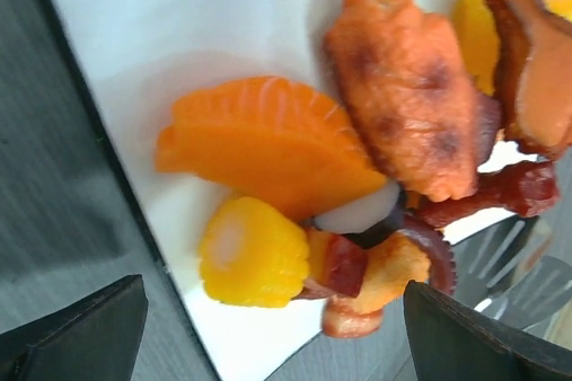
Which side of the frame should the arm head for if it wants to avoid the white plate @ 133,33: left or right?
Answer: right
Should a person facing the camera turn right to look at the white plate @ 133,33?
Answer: yes
